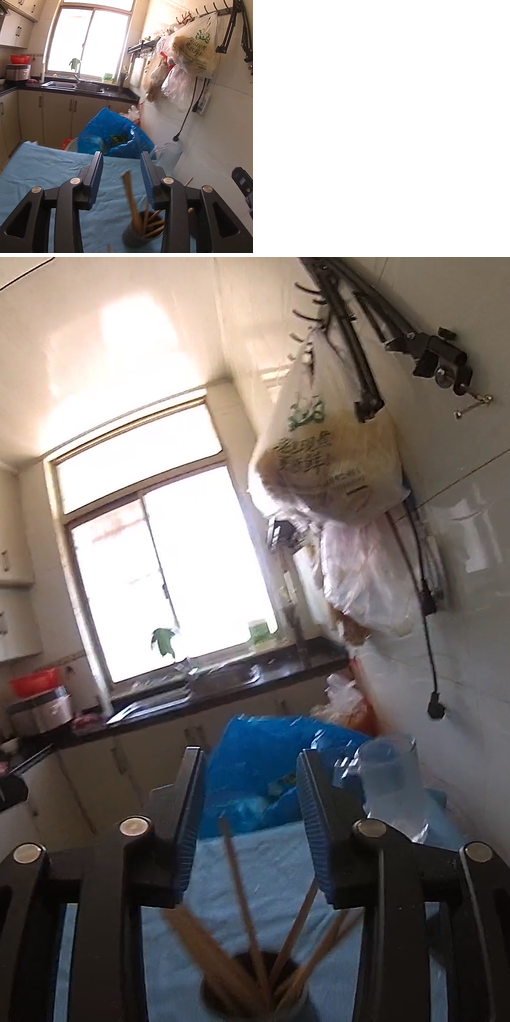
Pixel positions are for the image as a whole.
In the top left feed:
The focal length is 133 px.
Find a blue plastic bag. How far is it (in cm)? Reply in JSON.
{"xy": [109, 136], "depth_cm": 85.8}
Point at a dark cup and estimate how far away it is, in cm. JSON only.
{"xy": [141, 233], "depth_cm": 22.4}
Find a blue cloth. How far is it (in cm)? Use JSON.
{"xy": [37, 177], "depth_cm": 36.1}
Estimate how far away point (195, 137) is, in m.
0.595
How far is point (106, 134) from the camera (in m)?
0.833
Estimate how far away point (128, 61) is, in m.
1.753
